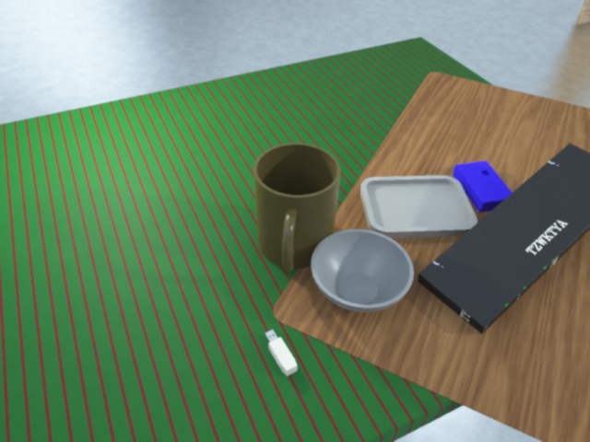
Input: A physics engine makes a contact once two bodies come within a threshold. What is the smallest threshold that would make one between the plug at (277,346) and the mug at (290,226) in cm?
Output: about 6 cm
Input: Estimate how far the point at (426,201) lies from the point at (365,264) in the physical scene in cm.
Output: about 14 cm
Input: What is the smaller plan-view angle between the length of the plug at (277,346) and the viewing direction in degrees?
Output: about 31°
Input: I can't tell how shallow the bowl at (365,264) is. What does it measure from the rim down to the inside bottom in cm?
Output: about 4 cm
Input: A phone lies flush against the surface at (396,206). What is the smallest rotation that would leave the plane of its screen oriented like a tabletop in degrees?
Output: about 0°
